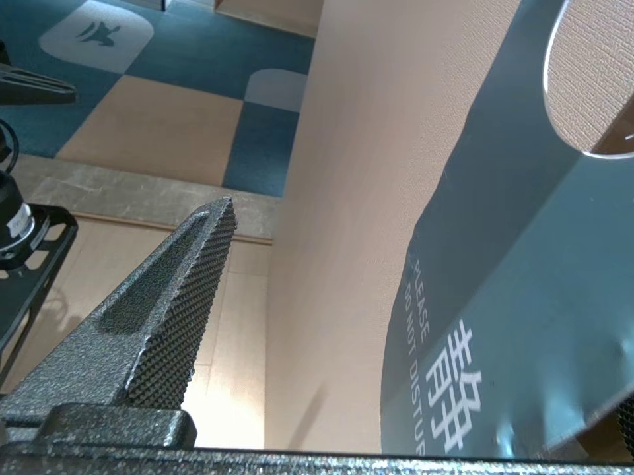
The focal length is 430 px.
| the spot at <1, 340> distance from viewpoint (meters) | 0.47 |
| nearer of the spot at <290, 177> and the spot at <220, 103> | spot at <290, 177> |
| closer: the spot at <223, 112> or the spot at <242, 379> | spot at <242, 379> |
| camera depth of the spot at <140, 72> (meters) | 1.98 |
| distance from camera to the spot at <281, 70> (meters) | 2.25 |
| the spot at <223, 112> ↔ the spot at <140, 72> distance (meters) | 0.45 |
